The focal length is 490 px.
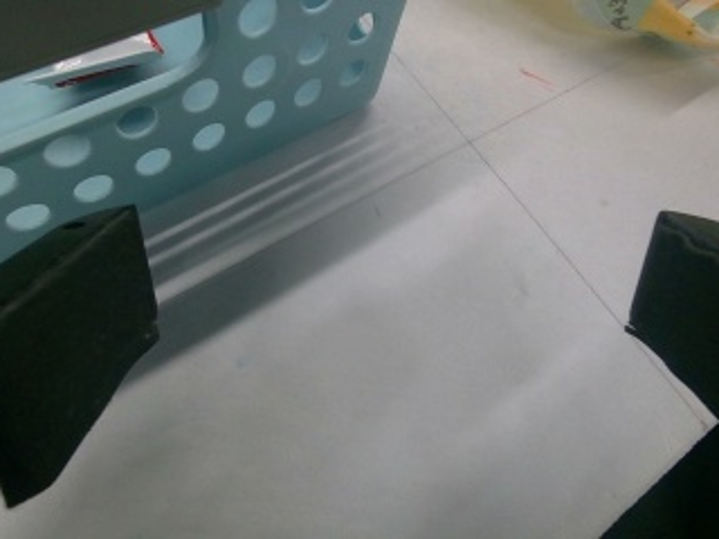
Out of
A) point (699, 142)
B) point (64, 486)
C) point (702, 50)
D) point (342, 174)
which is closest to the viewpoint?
point (64, 486)

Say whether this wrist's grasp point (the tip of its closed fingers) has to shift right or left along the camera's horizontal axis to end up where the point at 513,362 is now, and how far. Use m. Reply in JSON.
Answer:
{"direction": "right", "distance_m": 0.037}

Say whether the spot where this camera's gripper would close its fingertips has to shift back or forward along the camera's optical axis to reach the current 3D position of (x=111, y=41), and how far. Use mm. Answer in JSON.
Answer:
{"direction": "back", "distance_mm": 39}

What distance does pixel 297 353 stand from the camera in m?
0.13

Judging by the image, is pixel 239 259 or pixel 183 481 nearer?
pixel 183 481

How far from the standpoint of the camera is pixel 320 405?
12.1cm

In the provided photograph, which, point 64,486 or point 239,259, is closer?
point 64,486

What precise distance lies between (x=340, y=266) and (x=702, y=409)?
0.11 meters

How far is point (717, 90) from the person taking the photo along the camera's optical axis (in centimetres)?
18.8

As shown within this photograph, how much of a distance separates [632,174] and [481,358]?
0.292 ft

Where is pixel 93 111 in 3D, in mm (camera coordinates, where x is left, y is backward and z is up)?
(50, -91, 30)

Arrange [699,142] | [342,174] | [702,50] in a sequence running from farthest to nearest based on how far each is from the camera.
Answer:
[702,50]
[699,142]
[342,174]

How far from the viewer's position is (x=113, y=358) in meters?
0.07

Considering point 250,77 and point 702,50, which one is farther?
point 702,50

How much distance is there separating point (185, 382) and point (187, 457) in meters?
0.02

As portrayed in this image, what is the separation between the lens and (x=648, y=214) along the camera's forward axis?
0.16 m

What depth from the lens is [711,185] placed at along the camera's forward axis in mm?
168

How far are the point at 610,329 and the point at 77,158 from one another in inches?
5.62

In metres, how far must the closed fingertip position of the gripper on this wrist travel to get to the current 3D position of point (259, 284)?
0.04

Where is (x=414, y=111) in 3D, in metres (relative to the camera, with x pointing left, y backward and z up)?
(-0.018, -0.163, 0.053)

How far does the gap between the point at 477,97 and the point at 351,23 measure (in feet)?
0.22

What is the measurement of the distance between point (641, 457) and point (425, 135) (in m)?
0.11

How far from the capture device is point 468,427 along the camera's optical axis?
12.4 centimetres

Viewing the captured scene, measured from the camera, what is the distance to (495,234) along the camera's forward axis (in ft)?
0.49

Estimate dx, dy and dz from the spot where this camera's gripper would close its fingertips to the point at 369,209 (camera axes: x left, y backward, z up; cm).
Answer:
(0.2, -3.8, 1.3)

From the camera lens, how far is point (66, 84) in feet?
0.43

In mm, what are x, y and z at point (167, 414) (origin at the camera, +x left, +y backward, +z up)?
(46, -116, -35)
